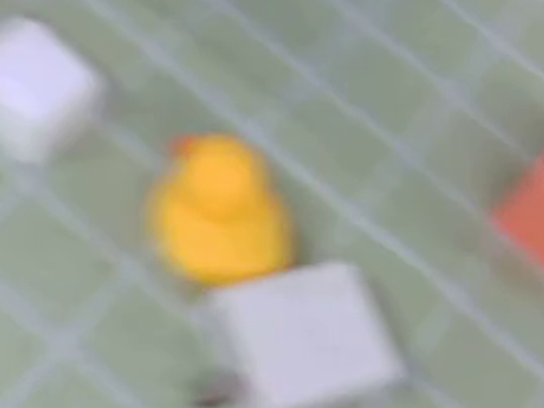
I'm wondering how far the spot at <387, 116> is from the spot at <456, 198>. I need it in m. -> 0.044 m
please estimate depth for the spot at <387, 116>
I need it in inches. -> 20.1 in
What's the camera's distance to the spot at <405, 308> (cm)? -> 46.9 cm
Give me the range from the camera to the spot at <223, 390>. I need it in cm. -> 41.1 cm
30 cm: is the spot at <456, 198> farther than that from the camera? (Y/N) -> Y
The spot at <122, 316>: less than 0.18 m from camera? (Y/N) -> N
